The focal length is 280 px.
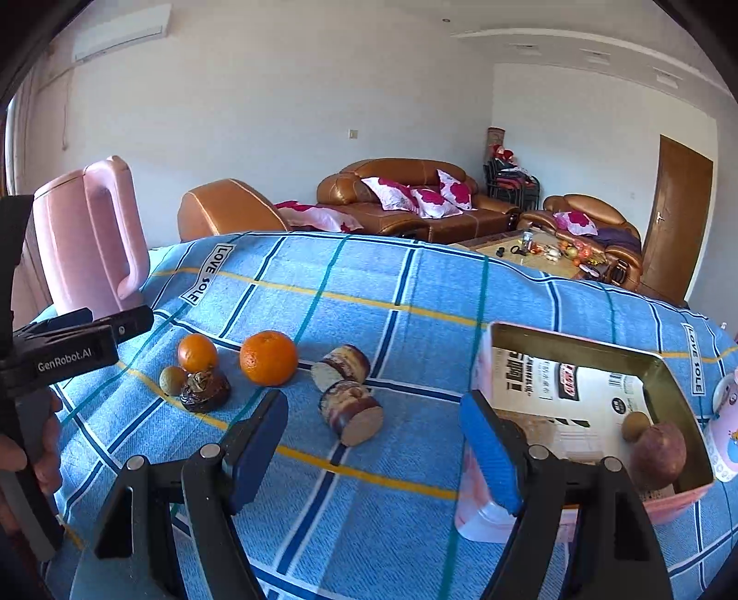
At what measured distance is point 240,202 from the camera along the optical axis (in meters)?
0.959

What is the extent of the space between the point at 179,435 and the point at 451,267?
0.282 meters

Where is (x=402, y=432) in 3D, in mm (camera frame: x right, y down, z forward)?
(20, 76, 176)

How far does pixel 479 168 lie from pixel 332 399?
431.1cm

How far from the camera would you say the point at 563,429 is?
167 millimetres

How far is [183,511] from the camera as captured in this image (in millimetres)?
108

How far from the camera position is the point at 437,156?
295.7 centimetres

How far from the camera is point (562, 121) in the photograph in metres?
2.495

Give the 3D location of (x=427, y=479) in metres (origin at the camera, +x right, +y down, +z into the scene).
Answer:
(0.033, 0.096, 0.147)

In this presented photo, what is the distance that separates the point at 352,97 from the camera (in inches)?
79.77

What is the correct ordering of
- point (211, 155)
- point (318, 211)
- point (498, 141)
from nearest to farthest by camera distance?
point (318, 211)
point (211, 155)
point (498, 141)

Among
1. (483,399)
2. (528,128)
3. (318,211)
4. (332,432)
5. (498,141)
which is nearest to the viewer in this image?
(483,399)

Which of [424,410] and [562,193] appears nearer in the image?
[424,410]

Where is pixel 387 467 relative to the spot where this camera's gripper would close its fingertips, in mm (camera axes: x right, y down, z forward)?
(8, 53, 24)

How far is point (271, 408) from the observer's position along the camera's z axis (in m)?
0.094

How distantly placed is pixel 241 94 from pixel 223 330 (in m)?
2.257

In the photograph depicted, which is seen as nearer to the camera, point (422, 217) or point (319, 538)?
point (319, 538)

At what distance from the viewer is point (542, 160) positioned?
2980mm

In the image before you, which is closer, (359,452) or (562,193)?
(359,452)

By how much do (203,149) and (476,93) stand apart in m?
3.563

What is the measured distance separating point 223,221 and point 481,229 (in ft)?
7.366

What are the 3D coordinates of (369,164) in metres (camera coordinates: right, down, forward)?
(-0.022, -1.399, 2.313)

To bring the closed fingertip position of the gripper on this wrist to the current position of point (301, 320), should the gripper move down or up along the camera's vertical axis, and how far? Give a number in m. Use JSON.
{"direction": "up", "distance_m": 0.034}

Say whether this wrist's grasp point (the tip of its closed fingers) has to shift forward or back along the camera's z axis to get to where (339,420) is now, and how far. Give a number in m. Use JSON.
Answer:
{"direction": "forward", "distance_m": 0.028}

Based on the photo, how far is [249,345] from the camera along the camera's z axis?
19.8cm

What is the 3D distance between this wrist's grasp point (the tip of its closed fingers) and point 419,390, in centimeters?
8.8

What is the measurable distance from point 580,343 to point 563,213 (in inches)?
130.18
